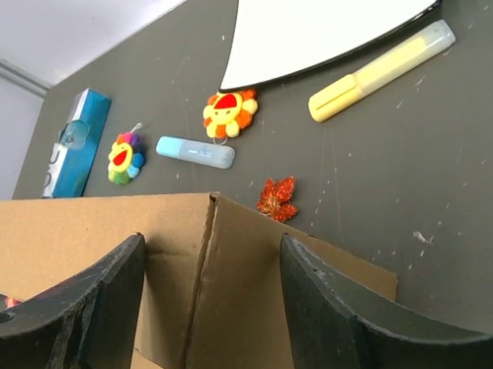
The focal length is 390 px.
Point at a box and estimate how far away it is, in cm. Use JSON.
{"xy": [212, 322], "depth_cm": 12.8}
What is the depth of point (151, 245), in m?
0.146
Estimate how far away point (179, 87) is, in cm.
51.3
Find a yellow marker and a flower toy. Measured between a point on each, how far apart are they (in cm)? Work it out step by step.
Yellow marker: pixel (437, 37), depth ≈ 28.0 cm
Flower toy: pixel (228, 113), depth ≈ 39.5 cm
Offset in the image plane ≈ 15.5 cm
Depth offset = 39.5 − 28.0 = 11.5 cm
Straight-line distance = √(offset in the image plane² + depth offset²) = √(15.5² + 11.5²) = 19.3 cm
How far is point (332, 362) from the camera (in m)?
0.085
